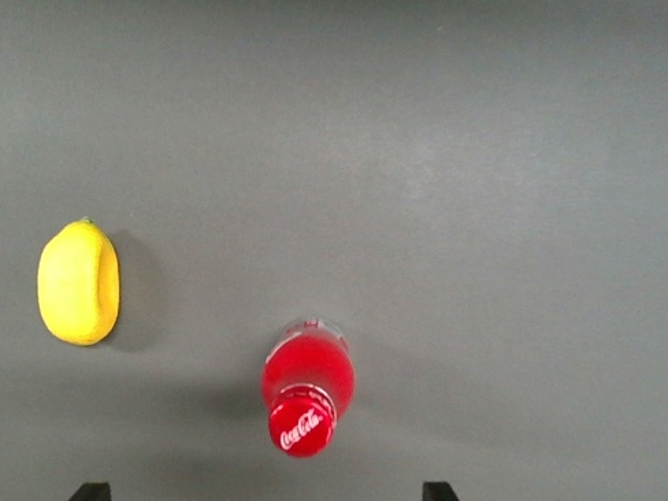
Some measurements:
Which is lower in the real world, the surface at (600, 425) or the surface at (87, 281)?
surface at (600, 425)
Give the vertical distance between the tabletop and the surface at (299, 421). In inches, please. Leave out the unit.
7.2
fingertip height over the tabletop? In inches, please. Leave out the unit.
9.4
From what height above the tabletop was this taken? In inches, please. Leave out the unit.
15.2
